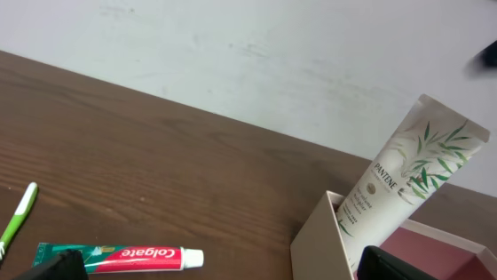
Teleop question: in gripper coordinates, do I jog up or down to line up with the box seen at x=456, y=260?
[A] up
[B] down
[B] down
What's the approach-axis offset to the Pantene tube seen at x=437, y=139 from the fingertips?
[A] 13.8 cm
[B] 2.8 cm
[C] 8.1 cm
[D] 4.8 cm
[A] 13.8 cm
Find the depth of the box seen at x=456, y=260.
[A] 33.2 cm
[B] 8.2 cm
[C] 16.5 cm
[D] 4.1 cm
[A] 33.2 cm
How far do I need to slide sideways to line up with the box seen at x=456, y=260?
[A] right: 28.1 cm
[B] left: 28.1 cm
[A] right: 28.1 cm
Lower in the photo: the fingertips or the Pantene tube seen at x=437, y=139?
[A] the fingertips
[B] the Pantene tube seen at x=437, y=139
[A] the fingertips
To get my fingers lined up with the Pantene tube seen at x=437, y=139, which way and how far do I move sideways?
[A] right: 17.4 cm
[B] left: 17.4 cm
[A] right: 17.4 cm
